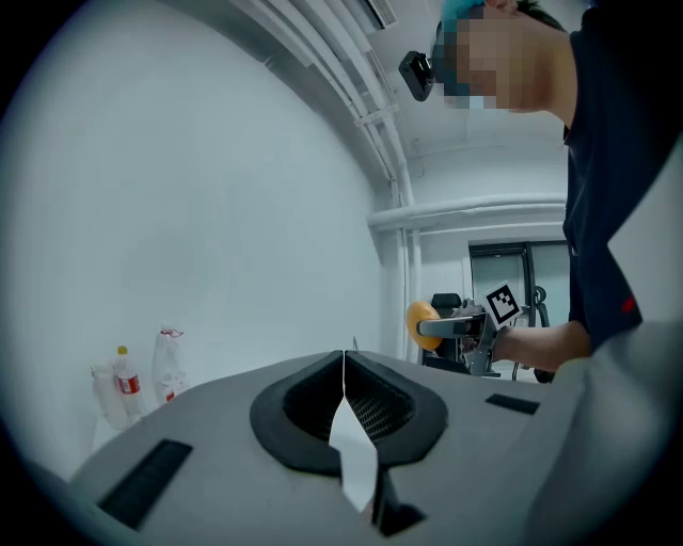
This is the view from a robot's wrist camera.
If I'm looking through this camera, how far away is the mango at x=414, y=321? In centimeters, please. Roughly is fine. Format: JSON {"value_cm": 31}
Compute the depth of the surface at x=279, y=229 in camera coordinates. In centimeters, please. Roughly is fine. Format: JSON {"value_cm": 80}
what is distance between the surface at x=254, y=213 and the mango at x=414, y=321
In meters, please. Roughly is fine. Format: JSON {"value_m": 0.77}
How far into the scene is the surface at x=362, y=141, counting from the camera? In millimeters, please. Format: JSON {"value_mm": 1870}
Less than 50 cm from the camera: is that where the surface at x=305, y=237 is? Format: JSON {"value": false}
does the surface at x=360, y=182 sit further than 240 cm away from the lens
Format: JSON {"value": false}
